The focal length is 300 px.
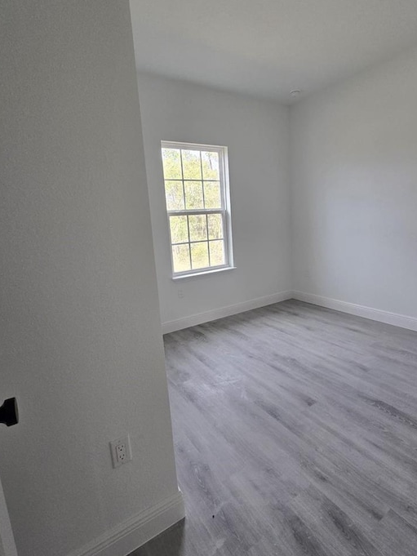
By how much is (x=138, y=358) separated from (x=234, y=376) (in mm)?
1502

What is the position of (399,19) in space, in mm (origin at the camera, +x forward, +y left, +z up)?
(2230, -1504, 2037)

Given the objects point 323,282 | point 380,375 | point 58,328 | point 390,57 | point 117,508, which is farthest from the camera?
point 323,282

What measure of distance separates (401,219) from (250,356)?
2.18m

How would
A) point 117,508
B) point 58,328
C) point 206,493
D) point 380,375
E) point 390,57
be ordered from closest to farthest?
point 58,328 → point 117,508 → point 206,493 → point 380,375 → point 390,57

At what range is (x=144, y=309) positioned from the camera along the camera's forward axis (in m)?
1.15

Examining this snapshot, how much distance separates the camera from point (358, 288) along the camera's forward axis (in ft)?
11.9

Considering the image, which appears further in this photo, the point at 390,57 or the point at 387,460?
the point at 390,57

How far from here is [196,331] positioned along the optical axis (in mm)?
3543

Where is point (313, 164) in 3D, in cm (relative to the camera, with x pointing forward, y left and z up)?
(393, -143, 154)

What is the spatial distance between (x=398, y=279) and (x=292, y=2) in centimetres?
274

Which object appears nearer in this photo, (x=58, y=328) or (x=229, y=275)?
(x=58, y=328)

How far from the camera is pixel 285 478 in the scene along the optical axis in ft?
4.90

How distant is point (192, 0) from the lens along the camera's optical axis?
6.36 feet

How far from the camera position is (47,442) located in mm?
1022

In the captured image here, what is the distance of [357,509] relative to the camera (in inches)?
51.9

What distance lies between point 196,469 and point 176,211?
259cm

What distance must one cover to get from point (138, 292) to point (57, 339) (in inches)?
12.0

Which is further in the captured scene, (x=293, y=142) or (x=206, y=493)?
(x=293, y=142)

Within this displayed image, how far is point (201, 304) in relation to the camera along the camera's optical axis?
12.4ft

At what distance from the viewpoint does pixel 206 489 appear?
58.3 inches

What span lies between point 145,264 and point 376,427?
173 cm

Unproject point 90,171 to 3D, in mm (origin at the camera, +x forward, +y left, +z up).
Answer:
(992, 395, 356)
